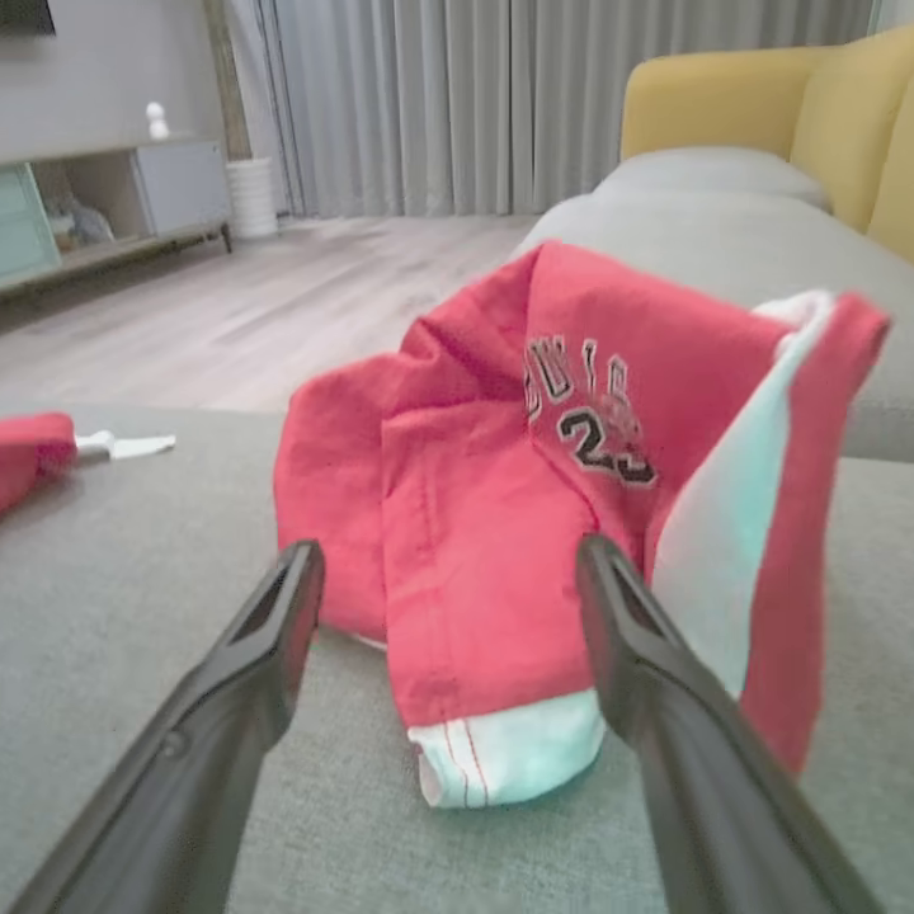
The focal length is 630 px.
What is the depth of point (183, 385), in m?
1.50
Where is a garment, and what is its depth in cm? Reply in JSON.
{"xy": [589, 401], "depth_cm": 20.3}
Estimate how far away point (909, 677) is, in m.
0.19
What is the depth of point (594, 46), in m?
2.89
